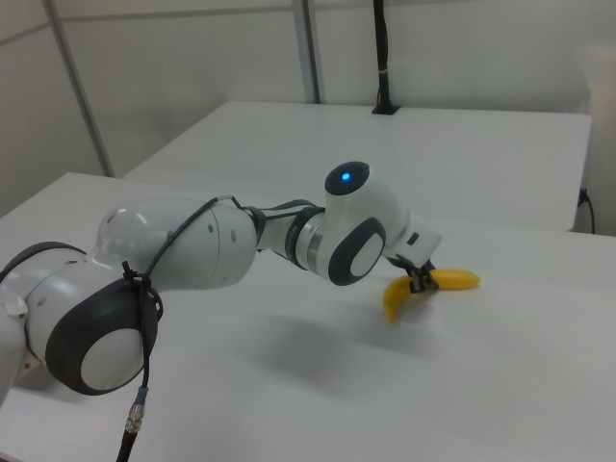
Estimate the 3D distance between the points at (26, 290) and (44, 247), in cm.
7.2
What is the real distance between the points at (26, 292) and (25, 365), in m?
0.075
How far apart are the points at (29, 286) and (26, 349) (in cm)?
6.4
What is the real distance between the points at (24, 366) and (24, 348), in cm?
2.4
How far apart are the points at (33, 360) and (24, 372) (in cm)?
1.4
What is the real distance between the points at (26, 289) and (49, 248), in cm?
6.8
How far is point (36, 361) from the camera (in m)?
0.603
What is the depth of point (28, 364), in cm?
59.8
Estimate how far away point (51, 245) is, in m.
0.658
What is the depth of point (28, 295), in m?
0.592
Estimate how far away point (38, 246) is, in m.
0.664
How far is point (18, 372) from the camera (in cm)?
59.2
